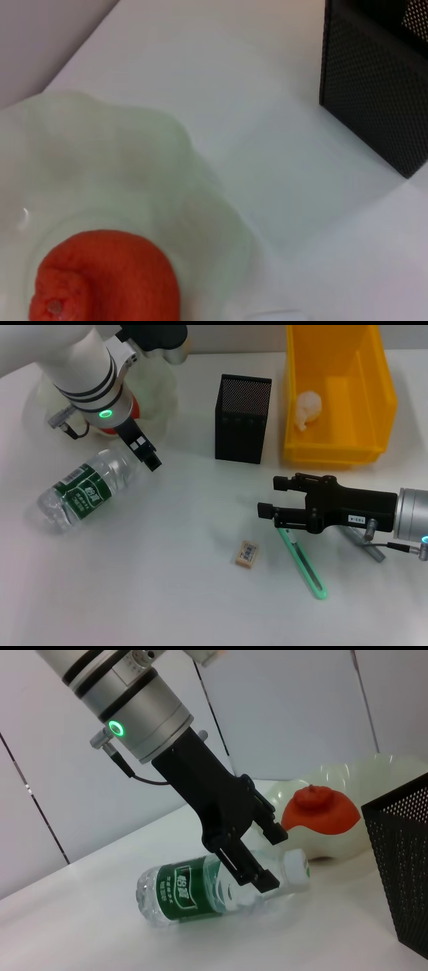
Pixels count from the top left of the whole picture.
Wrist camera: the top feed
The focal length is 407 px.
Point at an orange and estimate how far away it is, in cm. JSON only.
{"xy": [100, 281], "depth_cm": 21.3}
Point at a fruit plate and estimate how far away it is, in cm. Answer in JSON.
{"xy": [133, 154], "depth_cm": 24.8}
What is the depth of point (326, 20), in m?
0.180
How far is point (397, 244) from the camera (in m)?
0.230
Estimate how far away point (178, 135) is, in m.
0.225
